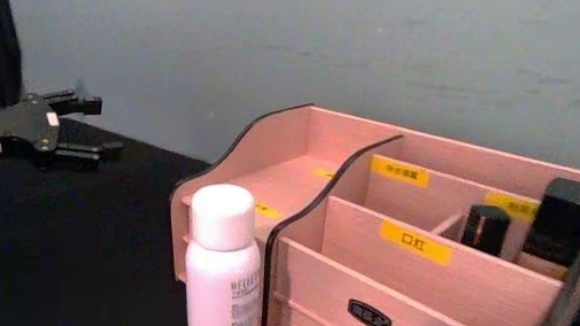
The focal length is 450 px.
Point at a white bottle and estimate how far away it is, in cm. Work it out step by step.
Location: (222, 258)
Opposite edges: (187, 297), (258, 297)
Size in the image = 258 - 187 = 71 px
True size: about 4.2 cm
Depth = focal length * true size / size in the image = 450 * 4.2 / 71 = 26.6 cm
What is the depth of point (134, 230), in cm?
50.7
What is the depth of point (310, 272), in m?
0.30
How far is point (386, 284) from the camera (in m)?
0.33
